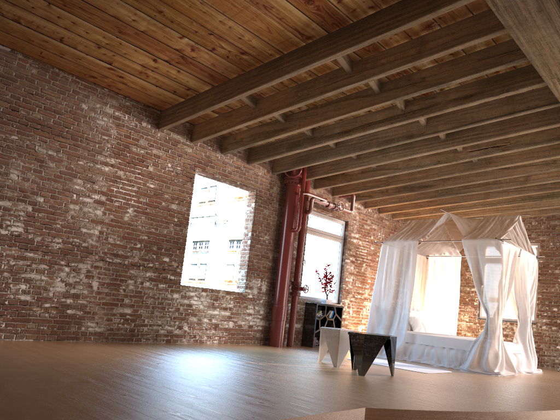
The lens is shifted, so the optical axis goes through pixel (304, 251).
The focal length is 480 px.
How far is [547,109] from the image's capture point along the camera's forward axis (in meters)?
6.25

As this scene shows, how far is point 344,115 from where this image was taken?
625cm

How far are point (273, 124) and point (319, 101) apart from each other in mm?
949

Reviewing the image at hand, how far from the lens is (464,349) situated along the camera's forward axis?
7.76m

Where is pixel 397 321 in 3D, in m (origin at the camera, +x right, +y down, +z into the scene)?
(1.67, 1.23, 8.56)

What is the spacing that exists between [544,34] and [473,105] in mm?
2394

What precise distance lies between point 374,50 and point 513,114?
2.02m

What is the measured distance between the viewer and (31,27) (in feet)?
17.0

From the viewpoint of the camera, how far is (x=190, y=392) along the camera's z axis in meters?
3.60

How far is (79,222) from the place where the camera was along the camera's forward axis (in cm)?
623

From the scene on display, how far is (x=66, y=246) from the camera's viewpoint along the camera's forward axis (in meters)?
6.12

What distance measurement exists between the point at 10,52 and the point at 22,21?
75 centimetres

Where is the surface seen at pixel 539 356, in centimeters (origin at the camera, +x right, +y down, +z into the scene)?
(500, 223, 1022)

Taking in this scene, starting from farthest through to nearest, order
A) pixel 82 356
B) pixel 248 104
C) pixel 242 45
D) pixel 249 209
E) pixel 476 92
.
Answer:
pixel 249 209, pixel 248 104, pixel 476 92, pixel 242 45, pixel 82 356

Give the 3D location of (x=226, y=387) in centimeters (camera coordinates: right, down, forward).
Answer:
(-64, 112, 398)

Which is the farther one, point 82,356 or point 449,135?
point 449,135

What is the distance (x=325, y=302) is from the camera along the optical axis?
9.52 metres

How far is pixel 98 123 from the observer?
6.43 metres

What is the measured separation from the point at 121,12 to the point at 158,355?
371 centimetres

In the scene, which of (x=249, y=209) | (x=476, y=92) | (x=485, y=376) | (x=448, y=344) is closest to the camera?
(x=476, y=92)

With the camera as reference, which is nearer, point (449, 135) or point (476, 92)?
point (476, 92)

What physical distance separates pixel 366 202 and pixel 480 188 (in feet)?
8.63
